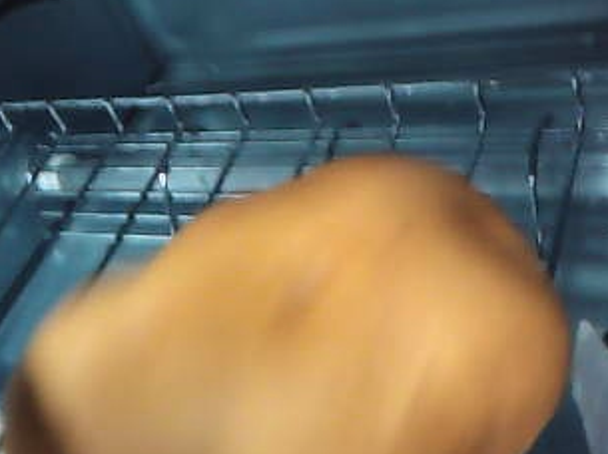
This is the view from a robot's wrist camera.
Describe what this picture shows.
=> A blurry, rounded orange-brown object is close to the camera, in front of a wire rack with a bluish, shiny surface behind it.
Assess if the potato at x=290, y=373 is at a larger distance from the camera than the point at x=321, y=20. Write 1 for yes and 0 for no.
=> 0
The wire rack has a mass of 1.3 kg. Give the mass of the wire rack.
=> 1.3 kg
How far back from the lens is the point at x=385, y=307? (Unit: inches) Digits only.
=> 4.5
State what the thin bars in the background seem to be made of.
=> They seem to be made of metal wire.
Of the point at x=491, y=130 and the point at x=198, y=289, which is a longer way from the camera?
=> point at x=491, y=130
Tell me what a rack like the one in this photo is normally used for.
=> A rack like this is normally used to hold items while letting air or water pass through.
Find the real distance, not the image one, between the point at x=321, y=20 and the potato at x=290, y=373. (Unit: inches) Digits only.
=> 9.8
